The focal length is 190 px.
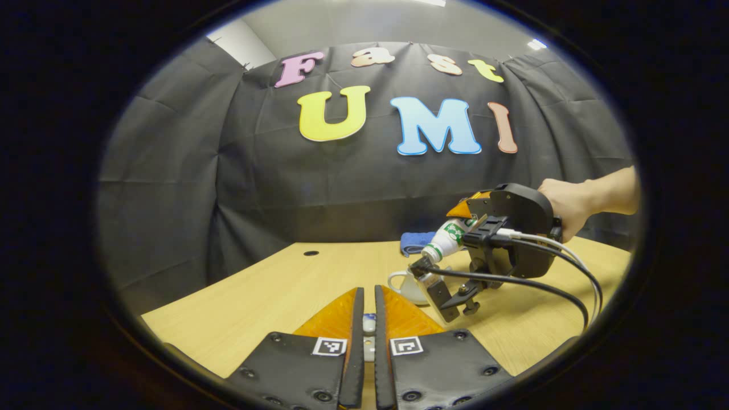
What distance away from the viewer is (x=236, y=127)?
0.67m

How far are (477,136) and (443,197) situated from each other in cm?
37.5

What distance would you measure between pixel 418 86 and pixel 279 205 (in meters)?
0.90

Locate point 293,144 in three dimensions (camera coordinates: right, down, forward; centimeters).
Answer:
(-31.4, -31.8, 70.0)

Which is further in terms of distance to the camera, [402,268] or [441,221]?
[441,221]

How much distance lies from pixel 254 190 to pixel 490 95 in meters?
1.33

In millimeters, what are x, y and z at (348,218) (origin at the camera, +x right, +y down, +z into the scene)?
(-73, 45, 750)

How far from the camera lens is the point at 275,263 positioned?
0.54 meters

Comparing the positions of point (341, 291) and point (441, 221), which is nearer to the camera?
point (341, 291)

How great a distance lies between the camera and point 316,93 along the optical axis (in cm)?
68.5

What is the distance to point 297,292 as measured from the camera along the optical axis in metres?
0.35

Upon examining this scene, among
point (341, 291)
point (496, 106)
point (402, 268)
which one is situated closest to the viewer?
point (341, 291)

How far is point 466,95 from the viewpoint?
2.081 ft

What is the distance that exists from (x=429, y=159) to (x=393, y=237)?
15.66 inches

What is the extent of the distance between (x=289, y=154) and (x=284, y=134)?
0.12 m

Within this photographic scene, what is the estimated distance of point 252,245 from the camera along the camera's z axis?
0.75 metres

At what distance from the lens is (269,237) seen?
77.1 centimetres

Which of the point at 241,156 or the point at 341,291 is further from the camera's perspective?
the point at 241,156

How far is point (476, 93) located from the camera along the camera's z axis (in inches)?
24.70

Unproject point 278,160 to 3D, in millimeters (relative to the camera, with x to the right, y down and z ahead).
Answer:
(-383, -241, 703)

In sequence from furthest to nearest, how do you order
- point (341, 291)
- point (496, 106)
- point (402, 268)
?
point (496, 106) > point (402, 268) > point (341, 291)

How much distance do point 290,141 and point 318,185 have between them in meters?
0.27

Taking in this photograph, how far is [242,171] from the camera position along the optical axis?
0.69 m
